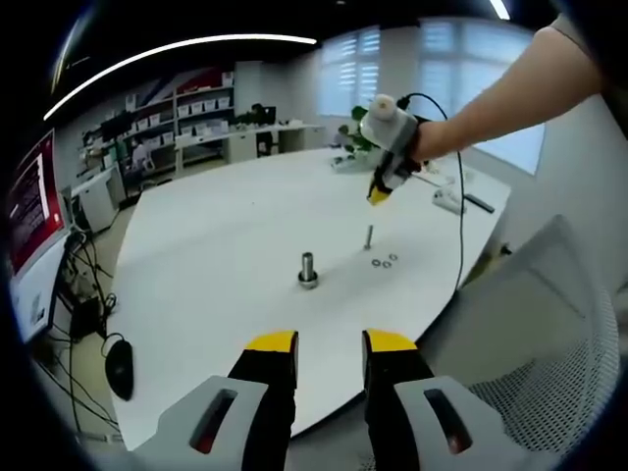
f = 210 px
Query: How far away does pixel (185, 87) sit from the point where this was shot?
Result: 310.3 cm
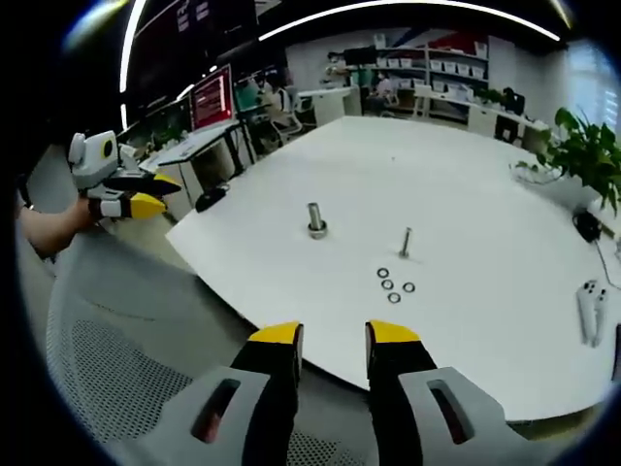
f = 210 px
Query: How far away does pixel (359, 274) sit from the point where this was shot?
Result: 31.7 cm
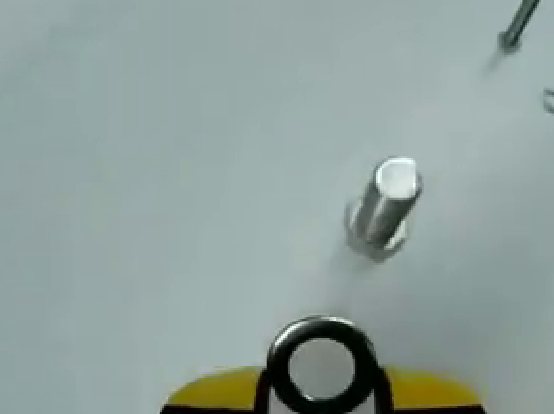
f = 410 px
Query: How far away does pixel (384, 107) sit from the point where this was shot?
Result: 22.4 cm
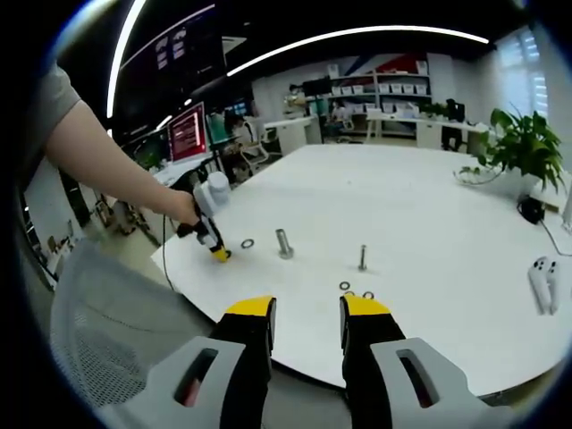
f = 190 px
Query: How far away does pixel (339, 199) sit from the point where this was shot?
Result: 57.6 cm
